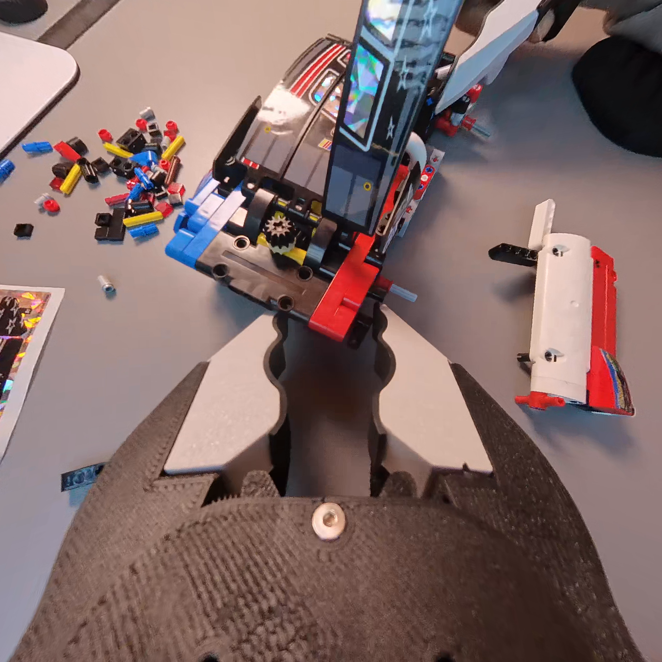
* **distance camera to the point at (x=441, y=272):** 18 centimetres
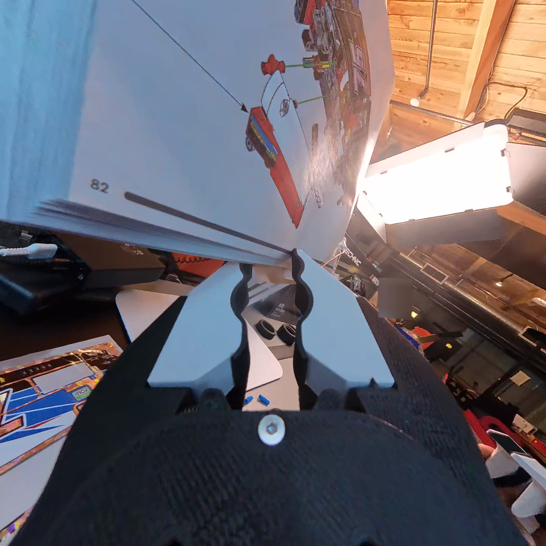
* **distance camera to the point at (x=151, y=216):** 7 centimetres
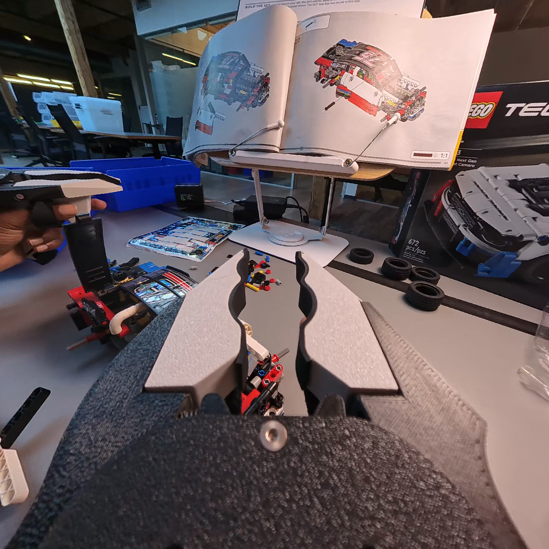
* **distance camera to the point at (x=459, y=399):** 6 centimetres
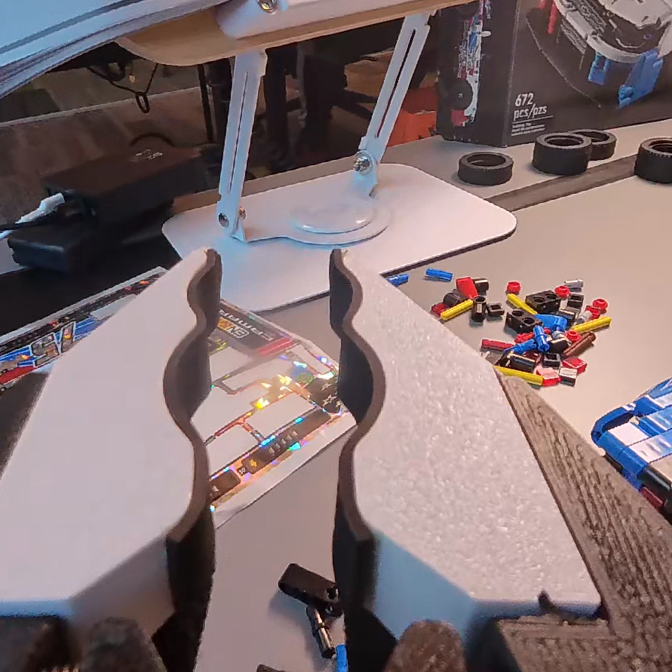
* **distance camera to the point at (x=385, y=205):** 46 centimetres
